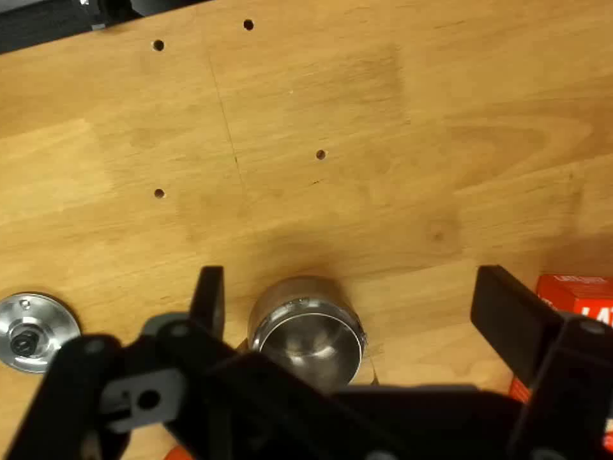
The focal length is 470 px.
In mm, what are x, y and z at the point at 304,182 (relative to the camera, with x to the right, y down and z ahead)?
(-3, -46, 458)

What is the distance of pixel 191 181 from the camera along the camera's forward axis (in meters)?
0.444

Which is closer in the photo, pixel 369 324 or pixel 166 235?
pixel 166 235

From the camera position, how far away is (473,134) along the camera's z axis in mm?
462

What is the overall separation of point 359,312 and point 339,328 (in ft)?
0.183

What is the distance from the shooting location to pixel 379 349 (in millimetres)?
531

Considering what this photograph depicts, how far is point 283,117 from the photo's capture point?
0.435 metres

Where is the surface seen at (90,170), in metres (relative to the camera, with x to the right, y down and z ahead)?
(-0.205, -0.056, 0.430)

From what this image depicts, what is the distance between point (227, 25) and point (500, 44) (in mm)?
245

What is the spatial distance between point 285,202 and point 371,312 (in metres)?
0.158

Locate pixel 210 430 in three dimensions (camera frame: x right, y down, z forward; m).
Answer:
(-0.020, 0.041, 0.095)

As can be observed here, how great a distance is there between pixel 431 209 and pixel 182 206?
248mm

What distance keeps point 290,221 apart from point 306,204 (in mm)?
24

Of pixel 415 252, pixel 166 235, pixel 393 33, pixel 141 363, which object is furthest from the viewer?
pixel 415 252

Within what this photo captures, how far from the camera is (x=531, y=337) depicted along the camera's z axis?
0.439ft

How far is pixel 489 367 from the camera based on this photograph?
1.816 feet

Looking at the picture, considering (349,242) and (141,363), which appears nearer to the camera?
(141,363)

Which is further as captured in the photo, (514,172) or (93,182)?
(514,172)

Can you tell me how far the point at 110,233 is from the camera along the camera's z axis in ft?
1.481

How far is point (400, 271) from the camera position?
0.501 metres

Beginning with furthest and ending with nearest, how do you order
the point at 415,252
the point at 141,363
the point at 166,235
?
1. the point at 415,252
2. the point at 166,235
3. the point at 141,363

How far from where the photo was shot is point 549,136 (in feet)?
1.544

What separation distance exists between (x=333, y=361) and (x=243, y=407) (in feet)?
1.315
